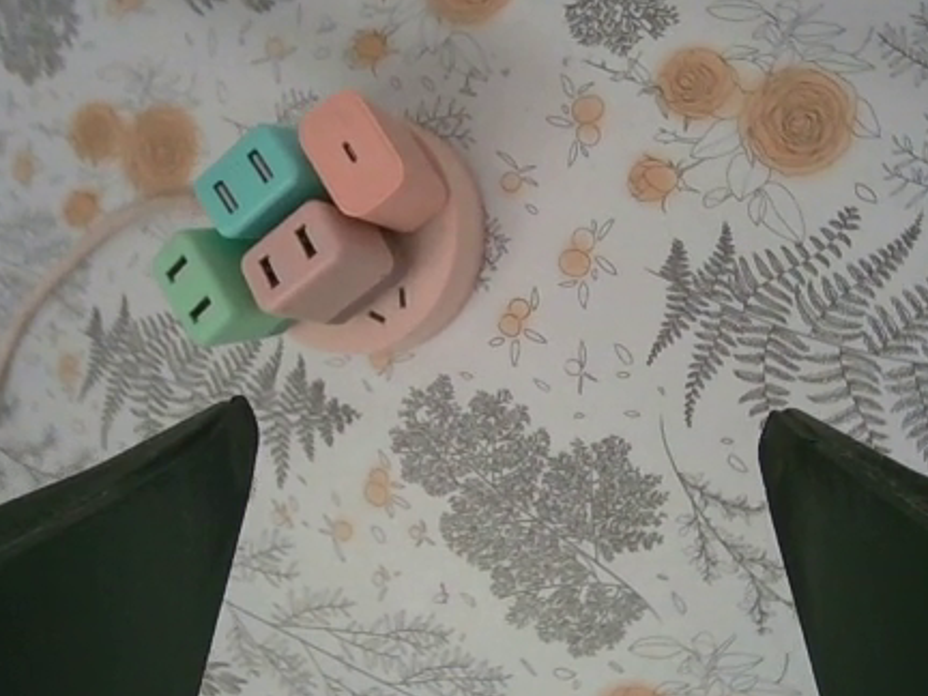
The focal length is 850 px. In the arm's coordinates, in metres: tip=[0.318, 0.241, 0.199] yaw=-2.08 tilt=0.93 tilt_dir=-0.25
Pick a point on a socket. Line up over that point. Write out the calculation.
Socket: at (437, 243)
Where the gripper would land: (674, 373)
Offset right in the image: about -0.086 m
Offset up in the image: about 0.049 m
Image right, in the arm's axes = (cos(yaw), sin(yaw)) = (cos(-2.08), sin(-2.08)) = (-0.487, -0.873)
Image up, in the arm's axes = (-sin(yaw), cos(yaw)) = (0.873, -0.487)
Move = offset right * image right + offset up * image up = -0.086 * (-0.487, -0.873) + 0.049 * (0.873, -0.487) = (0.085, 0.051) m
Target = tip + move = (0.318, 0.241) + (0.085, 0.051) = (0.403, 0.292) m
Length of the move = sqrt(0.085^2 + 0.051^2) = 0.099 m
Lined up already (within 0.02 m)? 0.099 >= 0.02, so no
